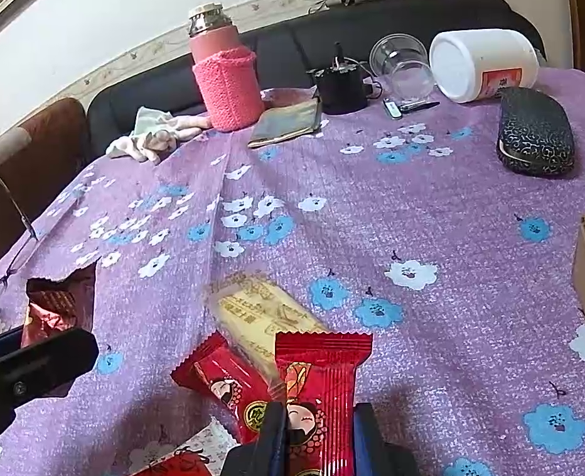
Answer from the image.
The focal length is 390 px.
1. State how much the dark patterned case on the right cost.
Can't tell its price from the photo
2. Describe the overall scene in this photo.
A table covered with a purple floral cloth holds several wrapped snacks, with dark gripper parts visible at the edges near some red packets. Toward the back are a flask in a pink knitted cover, folded cloth, a clear container lying on its side, a white plastic jar and a dark patterned case. A black padded backrest is visible behind the table.
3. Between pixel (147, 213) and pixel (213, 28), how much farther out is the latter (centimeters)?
8.1
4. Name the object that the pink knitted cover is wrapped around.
A flask with a metallic top
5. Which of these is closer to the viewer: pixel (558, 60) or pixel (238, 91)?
pixel (238, 91)
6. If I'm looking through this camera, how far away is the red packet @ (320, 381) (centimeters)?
11.6
